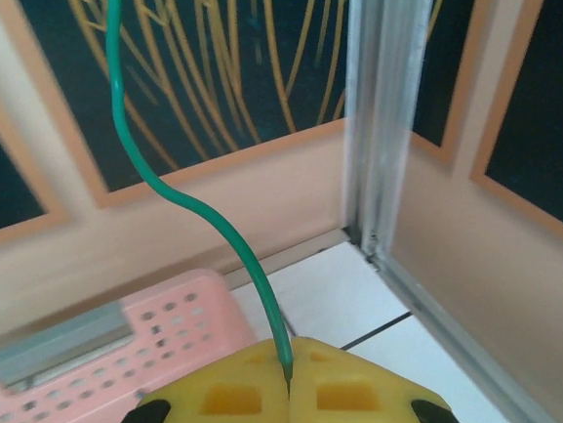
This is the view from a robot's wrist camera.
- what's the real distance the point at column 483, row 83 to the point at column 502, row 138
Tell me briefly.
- About 38 millimetres apart.
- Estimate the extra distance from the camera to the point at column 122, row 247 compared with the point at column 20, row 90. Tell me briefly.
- 93 millimetres farther.
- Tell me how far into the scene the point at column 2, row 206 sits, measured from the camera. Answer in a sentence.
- It's about 254 millimetres away.
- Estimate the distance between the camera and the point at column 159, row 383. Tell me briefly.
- 291 millimetres.
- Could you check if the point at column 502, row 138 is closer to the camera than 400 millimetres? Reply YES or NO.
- YES
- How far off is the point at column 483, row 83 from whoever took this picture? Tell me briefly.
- Maybe 255 millimetres.
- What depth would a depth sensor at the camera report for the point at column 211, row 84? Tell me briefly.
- Around 273 millimetres.
